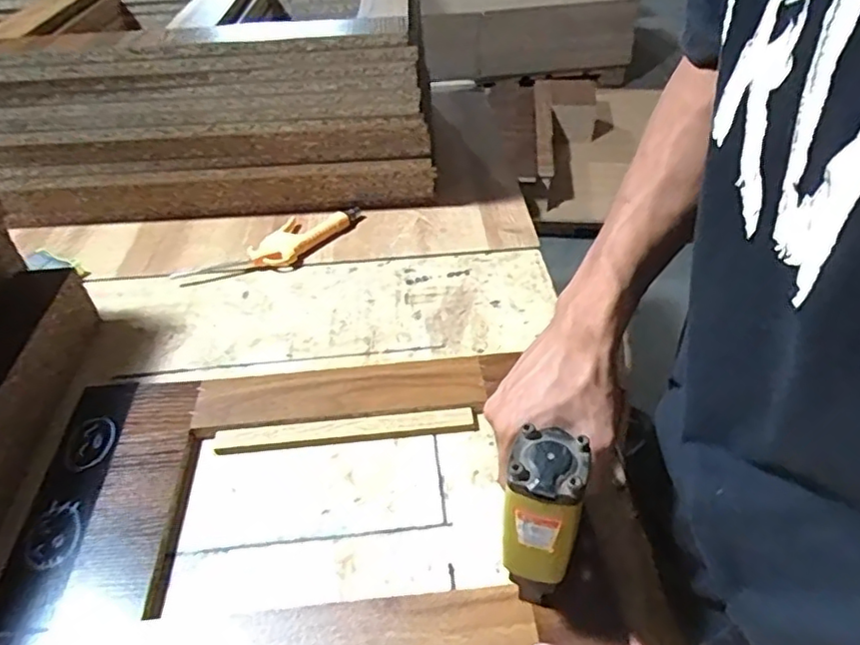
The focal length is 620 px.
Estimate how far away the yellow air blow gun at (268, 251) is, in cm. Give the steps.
Edges: (170, 278), (361, 211)
Physical span ~ 26.0 cm
Span in the image = sqrt((361 - 170)**2 + (278 - 211)**2) = 202 px
Distance from the camera = focal length * physical span / span in the image = 620 * 26.0 / 202 = 79.8 cm
